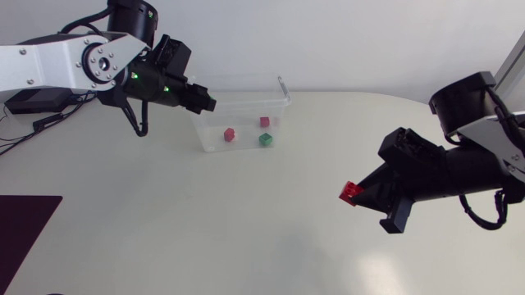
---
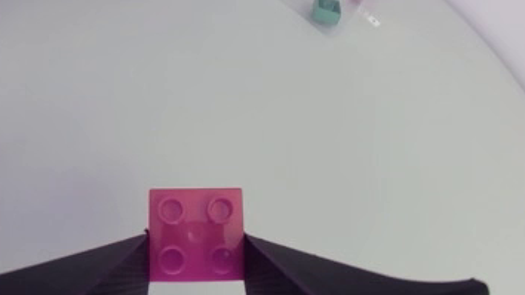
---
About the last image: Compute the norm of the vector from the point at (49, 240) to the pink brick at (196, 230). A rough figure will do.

About 0.19 meters, straight-line.

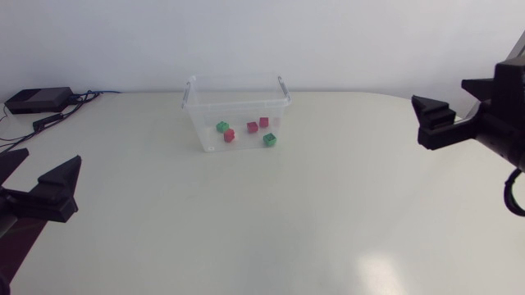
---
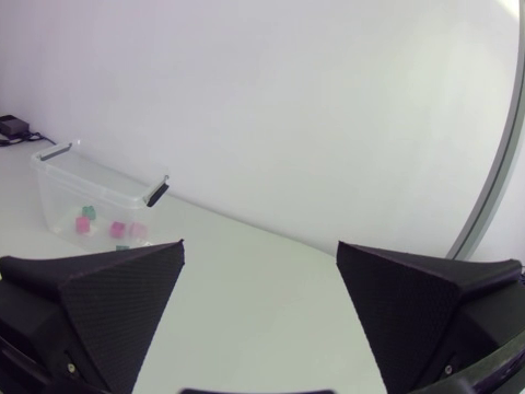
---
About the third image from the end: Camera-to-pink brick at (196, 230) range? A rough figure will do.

I'd say 0.10 meters.

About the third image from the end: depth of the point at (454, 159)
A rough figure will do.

The point at (454, 159) sits about 0.36 meters away.

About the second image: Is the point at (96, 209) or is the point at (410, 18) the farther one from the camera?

The point at (410, 18) lies farther out.

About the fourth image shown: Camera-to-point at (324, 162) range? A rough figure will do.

Estimated at 0.71 meters.

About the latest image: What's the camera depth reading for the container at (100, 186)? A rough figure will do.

It's 0.35 meters away.

